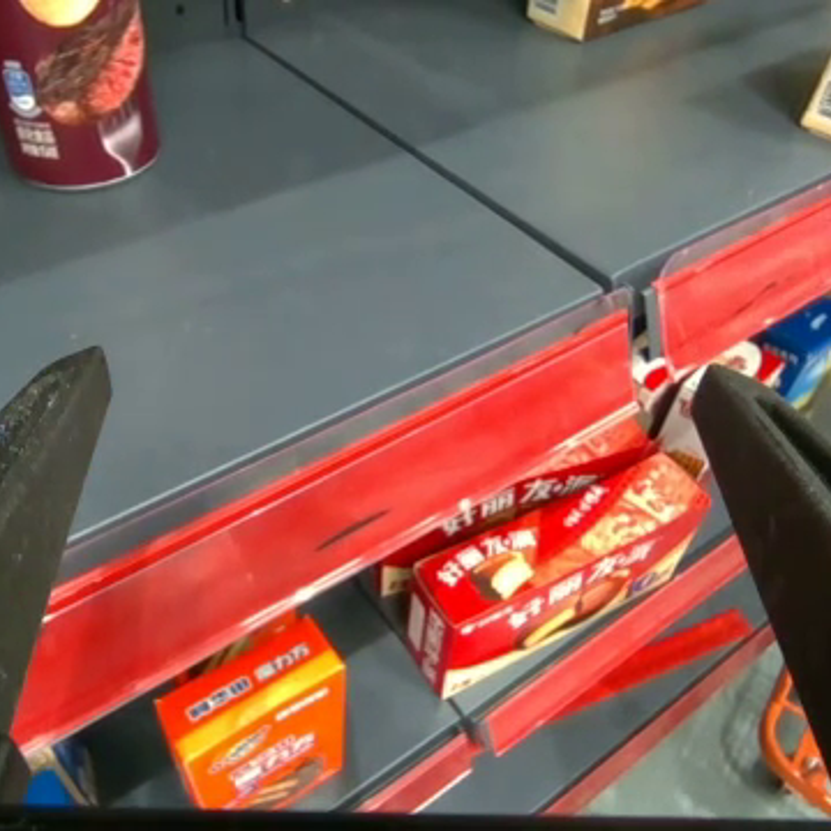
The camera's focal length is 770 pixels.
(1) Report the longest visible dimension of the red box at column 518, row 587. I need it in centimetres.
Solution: 25.2 cm.
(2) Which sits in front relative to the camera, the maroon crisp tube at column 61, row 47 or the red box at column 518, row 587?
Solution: The maroon crisp tube.
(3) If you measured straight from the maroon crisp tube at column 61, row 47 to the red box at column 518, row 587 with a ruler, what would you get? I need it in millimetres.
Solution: 424 mm.
